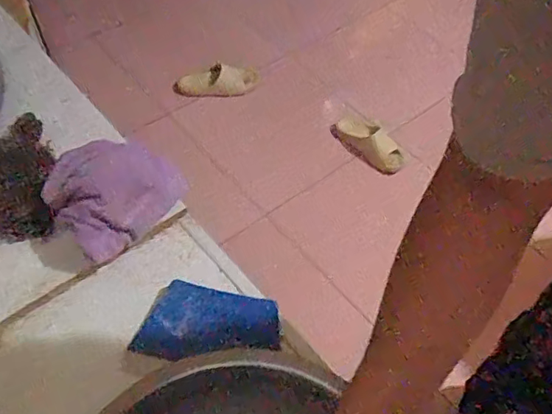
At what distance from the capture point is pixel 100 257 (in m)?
0.649

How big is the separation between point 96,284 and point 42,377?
122 millimetres

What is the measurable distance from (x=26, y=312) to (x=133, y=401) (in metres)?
0.219

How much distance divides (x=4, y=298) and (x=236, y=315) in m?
0.277

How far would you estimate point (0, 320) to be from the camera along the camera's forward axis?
0.611 m

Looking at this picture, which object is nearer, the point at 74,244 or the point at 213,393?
the point at 213,393

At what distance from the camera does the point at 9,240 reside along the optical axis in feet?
2.174

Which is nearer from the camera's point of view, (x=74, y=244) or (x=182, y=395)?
(x=182, y=395)

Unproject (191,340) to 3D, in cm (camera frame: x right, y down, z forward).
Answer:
(-9.9, 15.7, 61.6)

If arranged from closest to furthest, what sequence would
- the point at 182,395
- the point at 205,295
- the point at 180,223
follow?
the point at 182,395 < the point at 205,295 < the point at 180,223

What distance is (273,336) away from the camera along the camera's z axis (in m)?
0.621

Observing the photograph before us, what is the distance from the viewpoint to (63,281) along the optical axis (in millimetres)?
637

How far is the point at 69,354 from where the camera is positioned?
24.80 inches

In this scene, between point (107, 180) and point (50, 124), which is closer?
point (107, 180)

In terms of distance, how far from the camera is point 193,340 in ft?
2.023

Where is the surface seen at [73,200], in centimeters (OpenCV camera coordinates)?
(-23.8, -0.7, 61.6)

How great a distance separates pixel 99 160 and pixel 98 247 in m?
0.106

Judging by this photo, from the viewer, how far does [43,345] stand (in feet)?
2.035

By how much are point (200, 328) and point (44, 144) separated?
362mm

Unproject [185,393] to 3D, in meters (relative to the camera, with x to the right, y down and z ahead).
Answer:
(-0.085, 0.175, 0.493)

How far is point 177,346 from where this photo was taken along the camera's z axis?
61.2 centimetres

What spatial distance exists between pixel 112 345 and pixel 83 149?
24.3cm

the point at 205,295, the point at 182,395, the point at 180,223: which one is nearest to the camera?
the point at 182,395
